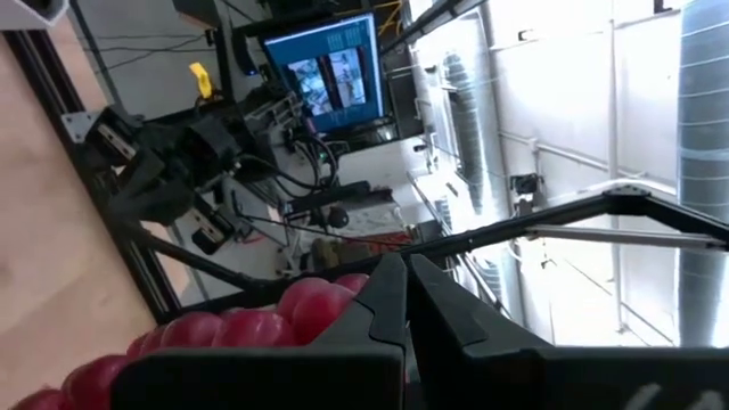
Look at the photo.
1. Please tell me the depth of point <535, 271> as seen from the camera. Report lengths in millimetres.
Roughly 4386 mm
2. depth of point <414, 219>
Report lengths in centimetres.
Roughly 553 cm
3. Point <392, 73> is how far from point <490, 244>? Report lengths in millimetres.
Roughly 4795 mm
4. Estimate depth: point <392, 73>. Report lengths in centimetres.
Roughly 514 cm
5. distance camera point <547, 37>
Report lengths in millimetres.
Roughly 3256 mm
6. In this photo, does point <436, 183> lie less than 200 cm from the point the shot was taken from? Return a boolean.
False
